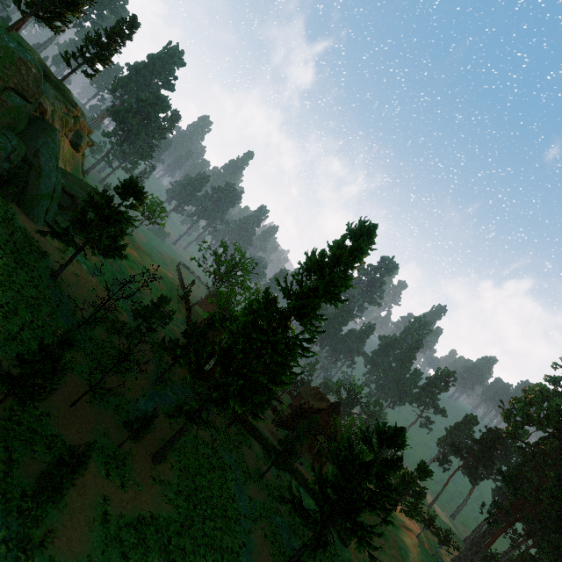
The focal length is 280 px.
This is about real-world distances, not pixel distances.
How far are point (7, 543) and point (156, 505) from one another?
9173mm

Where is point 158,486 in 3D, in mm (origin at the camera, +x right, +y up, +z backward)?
(-8787, -14771, -20156)

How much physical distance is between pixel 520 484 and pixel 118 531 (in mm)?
77196

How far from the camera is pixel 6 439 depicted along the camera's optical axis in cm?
1441

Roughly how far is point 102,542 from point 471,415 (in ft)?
306

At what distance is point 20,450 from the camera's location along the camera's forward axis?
14664mm

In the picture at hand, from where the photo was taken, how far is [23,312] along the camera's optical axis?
2019cm

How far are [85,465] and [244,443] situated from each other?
21048mm

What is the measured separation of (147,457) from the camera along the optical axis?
2141 centimetres

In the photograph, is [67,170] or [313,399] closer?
[67,170]

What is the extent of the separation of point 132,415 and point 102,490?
21.4ft

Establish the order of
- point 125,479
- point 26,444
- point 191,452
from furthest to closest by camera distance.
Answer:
1. point 191,452
2. point 125,479
3. point 26,444

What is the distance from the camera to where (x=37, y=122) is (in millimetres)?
30406

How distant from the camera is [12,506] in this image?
12.6 meters

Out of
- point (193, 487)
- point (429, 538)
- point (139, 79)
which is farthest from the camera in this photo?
point (139, 79)

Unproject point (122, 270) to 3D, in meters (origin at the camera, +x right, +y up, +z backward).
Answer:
(-24.22, 1.68, -42.94)

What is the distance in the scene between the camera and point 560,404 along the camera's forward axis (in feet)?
151

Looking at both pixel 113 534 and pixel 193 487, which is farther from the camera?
pixel 193 487

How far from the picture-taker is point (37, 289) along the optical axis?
2228 centimetres

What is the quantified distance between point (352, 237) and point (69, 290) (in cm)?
2705

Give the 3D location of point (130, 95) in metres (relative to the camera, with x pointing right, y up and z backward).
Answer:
(-42.81, 52.79, -79.88)

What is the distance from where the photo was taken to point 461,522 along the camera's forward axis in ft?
246

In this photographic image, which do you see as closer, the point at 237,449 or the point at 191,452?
the point at 191,452
